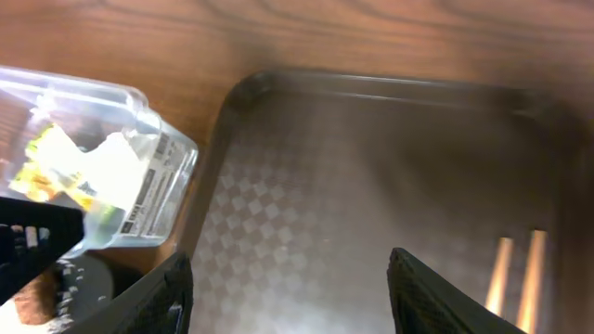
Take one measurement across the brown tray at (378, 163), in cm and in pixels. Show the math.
Real size ≈ 29.2 cm
Edges: (211, 202), (586, 202)
Size in pixels = 586 − 211 = 375 px
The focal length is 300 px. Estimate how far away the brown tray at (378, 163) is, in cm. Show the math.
Distance from the camera = focal length × real size ÷ size in pixels = 300 × 29.2 ÷ 375 = 23.4 cm
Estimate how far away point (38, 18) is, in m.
0.486
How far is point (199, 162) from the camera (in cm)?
30.8
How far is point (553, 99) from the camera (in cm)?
23.2
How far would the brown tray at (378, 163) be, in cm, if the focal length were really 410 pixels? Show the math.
Distance from the camera = focal length × real size ÷ size in pixels = 410 × 29.2 ÷ 375 = 31.9 cm
